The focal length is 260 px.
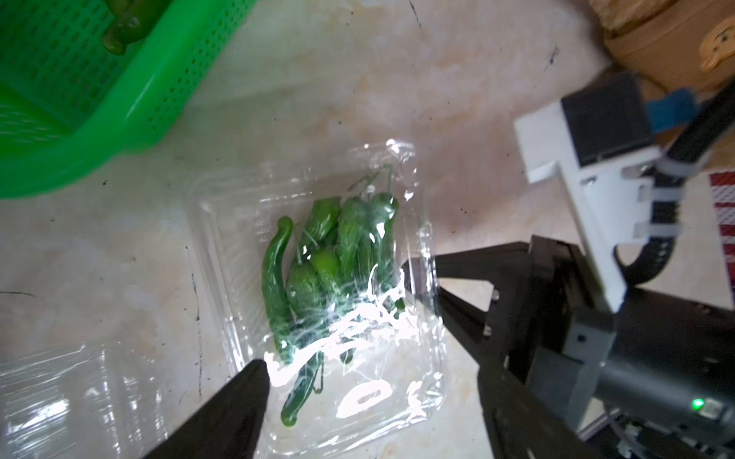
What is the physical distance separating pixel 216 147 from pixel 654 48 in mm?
405

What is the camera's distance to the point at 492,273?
14.1 cm

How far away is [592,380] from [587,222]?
0.195 ft

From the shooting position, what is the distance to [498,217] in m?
0.271

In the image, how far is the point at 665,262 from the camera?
116 mm

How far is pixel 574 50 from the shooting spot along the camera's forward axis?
28.4 cm

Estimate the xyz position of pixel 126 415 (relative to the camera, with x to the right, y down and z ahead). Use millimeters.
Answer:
(-190, 139, 201)

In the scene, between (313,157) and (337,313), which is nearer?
(337,313)

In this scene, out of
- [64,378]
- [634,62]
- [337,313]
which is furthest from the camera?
[634,62]

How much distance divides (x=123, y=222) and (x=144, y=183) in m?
0.031

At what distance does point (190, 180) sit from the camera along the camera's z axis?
0.669 feet

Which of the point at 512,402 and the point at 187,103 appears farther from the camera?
the point at 187,103

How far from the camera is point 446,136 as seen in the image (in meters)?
0.253

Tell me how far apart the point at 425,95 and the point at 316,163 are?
0.122m

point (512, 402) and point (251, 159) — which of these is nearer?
point (512, 402)

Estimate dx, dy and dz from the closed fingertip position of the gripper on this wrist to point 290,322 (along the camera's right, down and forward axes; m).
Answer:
(-0.051, 0.008, 0.073)

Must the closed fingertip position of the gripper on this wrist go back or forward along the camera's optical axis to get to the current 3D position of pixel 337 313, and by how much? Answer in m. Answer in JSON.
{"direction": "forward", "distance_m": 0.074}

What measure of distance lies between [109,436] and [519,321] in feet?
1.000

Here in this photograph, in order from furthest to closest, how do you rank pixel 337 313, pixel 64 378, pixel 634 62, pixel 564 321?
1. pixel 634 62
2. pixel 64 378
3. pixel 337 313
4. pixel 564 321

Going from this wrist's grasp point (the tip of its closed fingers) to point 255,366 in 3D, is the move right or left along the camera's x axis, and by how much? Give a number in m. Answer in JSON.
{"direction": "left", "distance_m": 0.040}

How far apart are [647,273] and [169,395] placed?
0.323 metres

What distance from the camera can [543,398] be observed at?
0.355 ft

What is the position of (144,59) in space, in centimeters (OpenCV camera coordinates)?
(-9.9, -6.9, 11.3)

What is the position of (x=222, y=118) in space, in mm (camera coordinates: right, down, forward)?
(-118, -82, 207)

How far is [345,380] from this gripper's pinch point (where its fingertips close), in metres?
0.169

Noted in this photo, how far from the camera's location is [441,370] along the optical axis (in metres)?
0.263

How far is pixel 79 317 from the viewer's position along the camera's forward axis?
19.1 centimetres
